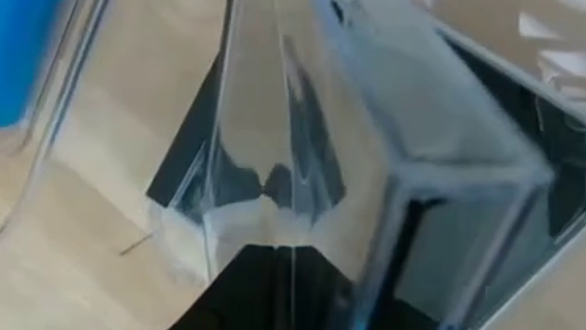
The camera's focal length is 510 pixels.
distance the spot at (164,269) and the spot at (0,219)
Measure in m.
0.099 m
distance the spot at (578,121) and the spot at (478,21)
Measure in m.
0.048 m
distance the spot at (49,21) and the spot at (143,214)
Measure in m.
0.098 m
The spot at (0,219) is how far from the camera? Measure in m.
0.257 m
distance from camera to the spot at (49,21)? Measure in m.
0.220 m
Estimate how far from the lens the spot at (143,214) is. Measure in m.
0.234 m
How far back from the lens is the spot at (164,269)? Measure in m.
0.240 m
